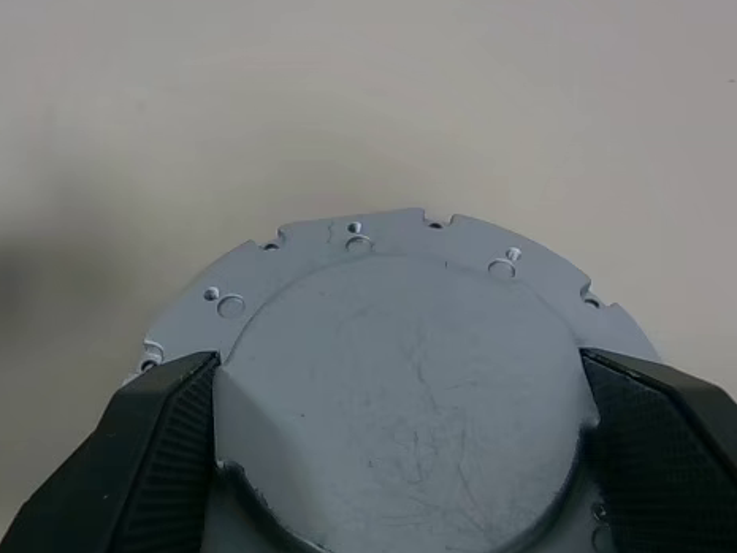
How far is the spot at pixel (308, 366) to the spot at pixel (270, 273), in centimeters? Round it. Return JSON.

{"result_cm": 2}

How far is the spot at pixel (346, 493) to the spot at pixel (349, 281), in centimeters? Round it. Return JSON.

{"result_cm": 3}

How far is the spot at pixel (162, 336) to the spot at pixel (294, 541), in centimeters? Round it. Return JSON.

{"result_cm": 4}

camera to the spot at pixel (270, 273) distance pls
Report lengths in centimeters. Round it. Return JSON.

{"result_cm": 11}

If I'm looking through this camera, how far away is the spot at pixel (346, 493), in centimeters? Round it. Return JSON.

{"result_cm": 8}

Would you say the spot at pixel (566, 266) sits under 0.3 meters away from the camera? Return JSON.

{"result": true}

